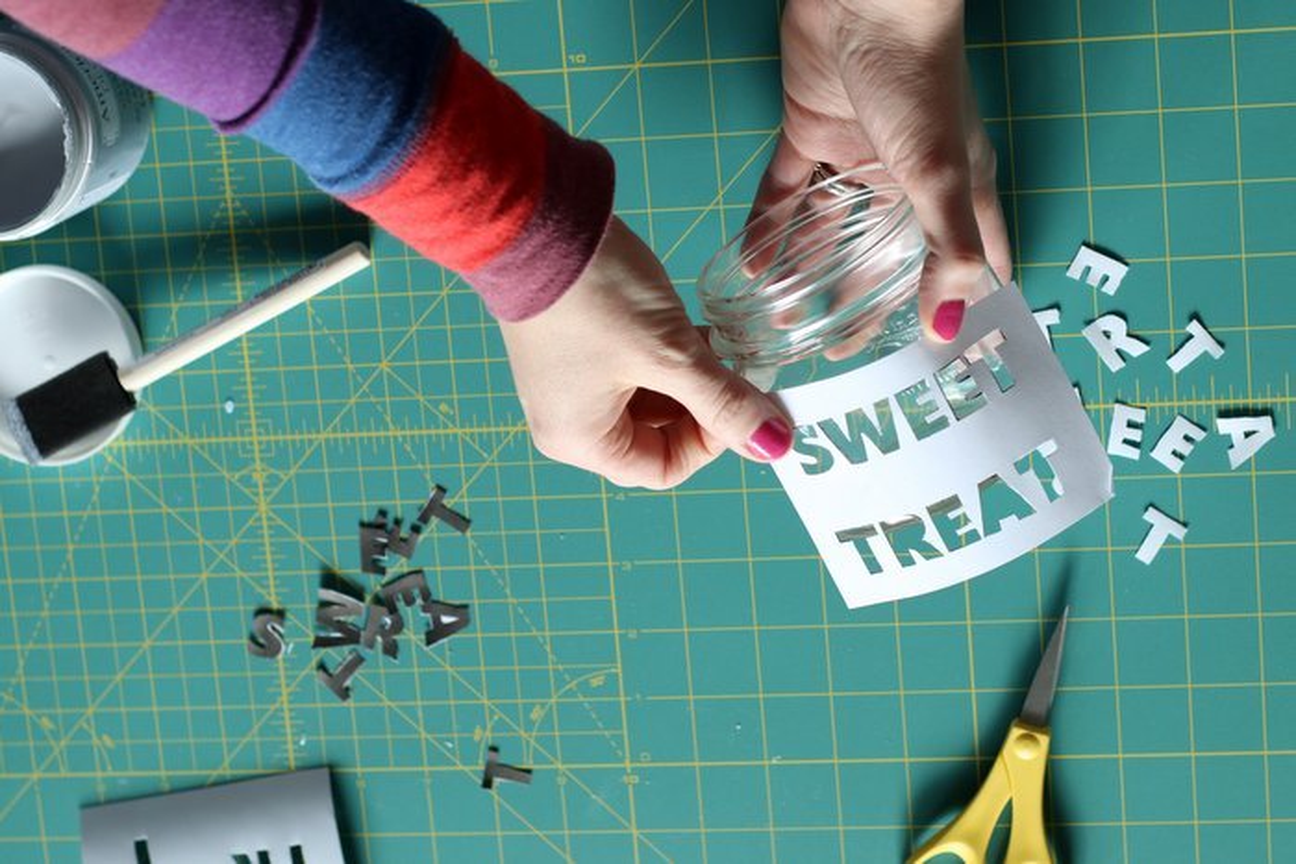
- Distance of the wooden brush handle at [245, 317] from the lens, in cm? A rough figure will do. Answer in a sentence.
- The camera sees the wooden brush handle at [245, 317] at a depth of 65 centimetres.
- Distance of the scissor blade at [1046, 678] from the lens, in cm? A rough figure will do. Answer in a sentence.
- The camera sees the scissor blade at [1046, 678] at a depth of 64 centimetres.
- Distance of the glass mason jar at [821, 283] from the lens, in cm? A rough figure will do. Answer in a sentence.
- The camera sees the glass mason jar at [821, 283] at a depth of 54 centimetres.
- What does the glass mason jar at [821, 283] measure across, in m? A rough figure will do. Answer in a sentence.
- Side to side, the width of the glass mason jar at [821, 283] is about 0.08 metres.
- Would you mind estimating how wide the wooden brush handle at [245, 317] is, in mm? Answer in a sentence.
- The wooden brush handle at [245, 317] is roughly 10 millimetres across.
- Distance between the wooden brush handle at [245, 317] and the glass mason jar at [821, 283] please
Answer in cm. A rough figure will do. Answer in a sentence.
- The real-world distance between the wooden brush handle at [245, 317] and the glass mason jar at [821, 283] is approximately 23 centimetres.
